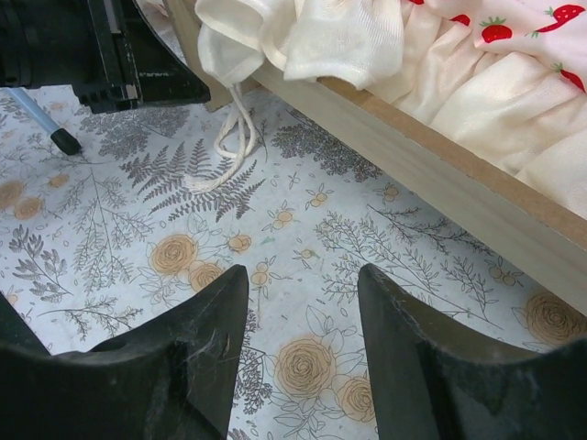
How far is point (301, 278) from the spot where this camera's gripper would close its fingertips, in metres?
0.157

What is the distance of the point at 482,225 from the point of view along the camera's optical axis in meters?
0.209

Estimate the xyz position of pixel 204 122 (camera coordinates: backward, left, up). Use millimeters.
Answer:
(-435, 97, 106)

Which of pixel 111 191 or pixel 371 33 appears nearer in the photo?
pixel 371 33

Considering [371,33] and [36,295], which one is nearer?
[371,33]

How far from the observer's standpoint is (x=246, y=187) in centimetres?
36.9

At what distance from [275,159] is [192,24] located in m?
0.134

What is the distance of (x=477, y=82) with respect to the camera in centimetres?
20.9

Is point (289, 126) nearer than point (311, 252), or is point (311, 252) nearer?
point (311, 252)

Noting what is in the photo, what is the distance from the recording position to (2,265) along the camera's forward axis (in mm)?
355

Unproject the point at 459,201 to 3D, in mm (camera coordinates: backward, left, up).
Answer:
(-212, -90, 10)

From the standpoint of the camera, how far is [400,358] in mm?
84

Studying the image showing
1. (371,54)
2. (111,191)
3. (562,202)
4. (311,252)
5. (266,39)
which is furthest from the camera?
(111,191)

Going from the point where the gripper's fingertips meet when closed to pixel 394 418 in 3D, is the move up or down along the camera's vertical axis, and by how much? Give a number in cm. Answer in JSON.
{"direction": "down", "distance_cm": 2.5}

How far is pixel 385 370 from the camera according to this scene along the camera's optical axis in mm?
99

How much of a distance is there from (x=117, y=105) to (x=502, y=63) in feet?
0.837

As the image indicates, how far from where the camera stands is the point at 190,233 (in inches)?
13.61

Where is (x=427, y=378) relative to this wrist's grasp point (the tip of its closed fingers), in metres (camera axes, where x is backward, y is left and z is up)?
(0.085, -0.019, -0.006)

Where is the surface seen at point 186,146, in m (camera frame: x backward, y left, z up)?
(-0.415, 0.111, 0.076)

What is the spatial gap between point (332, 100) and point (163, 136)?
0.246 m

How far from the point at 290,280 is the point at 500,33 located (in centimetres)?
21.0

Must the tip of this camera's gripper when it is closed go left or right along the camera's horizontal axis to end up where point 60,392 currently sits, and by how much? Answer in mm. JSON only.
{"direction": "left", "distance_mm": 29}

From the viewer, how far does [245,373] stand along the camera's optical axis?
26.7cm

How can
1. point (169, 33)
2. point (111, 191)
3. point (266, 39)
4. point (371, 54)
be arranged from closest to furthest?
point (371, 54) < point (266, 39) < point (111, 191) < point (169, 33)

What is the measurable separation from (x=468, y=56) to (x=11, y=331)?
38.8 cm

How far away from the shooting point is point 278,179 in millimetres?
368

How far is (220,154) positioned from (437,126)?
0.772 ft
